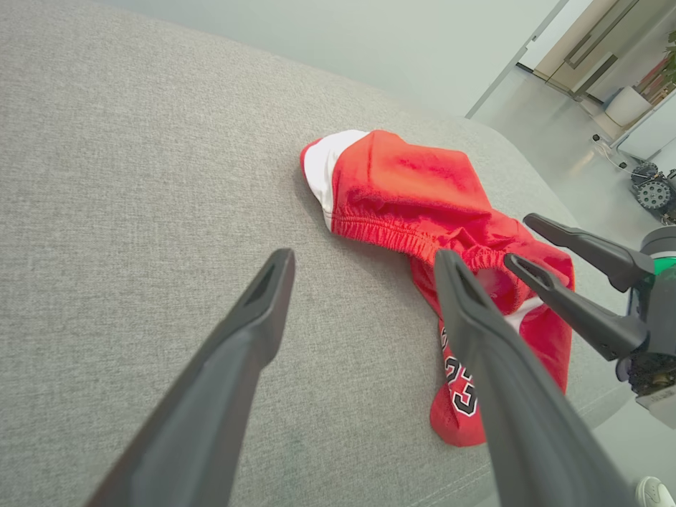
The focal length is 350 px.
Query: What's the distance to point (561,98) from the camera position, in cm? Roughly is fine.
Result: I'd say 307 cm.
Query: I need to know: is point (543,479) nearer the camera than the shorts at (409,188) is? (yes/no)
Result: yes
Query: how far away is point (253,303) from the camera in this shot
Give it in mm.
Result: About 83 mm from the camera.
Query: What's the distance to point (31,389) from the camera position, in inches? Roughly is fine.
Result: I'd estimate 6 in.
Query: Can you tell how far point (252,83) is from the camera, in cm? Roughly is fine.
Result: The camera is 33 cm from point (252,83).
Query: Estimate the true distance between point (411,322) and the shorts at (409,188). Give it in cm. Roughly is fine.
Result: Close to 10 cm.
